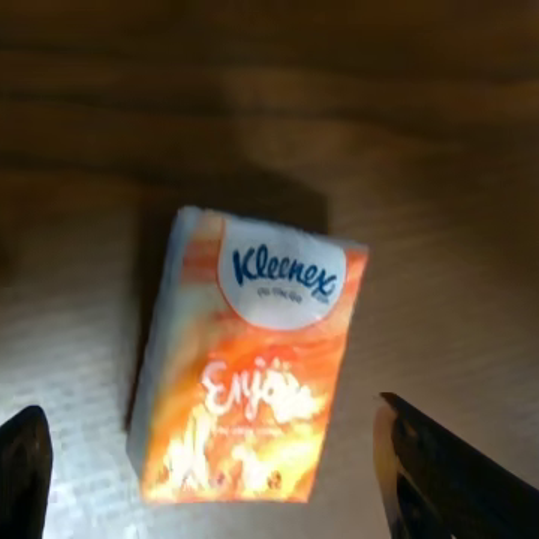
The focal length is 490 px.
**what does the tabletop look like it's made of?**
wood, or a wood-look finish

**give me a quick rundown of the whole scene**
An orange and white Kleenex tissue pack lies on a brown wood-look surface, with the word "Enjoy" on its front. Two dark gripper tips show at the lower left and lower right edges. The image is a bit blurry, and the top is darker than the bottom.

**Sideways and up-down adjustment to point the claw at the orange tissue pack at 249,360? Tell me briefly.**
1.1 cm right and 0.3 cm up, roughly.

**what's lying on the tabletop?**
an orange and white Kleenex tissue pack

